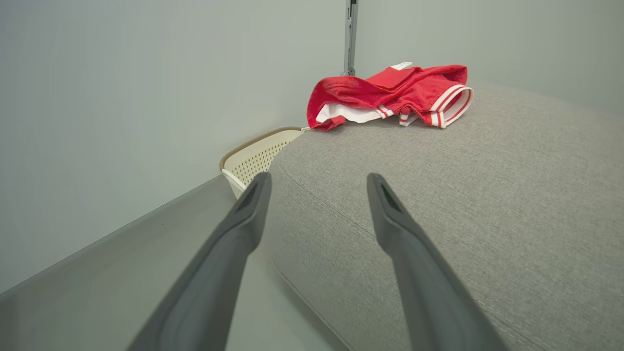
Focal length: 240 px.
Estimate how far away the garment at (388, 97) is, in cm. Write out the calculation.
True size ~ 23.6 cm
Edge pixels: (309, 99), (471, 96)
Apparent size = sqrt((471 - 309)**2 + (99 - 96)**2) = 162 px
Depth = focal length * true size / apparent size = 240 * 23.6 / 162 = 35.0 cm
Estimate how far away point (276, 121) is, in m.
0.793
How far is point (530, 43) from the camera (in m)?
0.614
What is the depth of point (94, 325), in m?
0.408
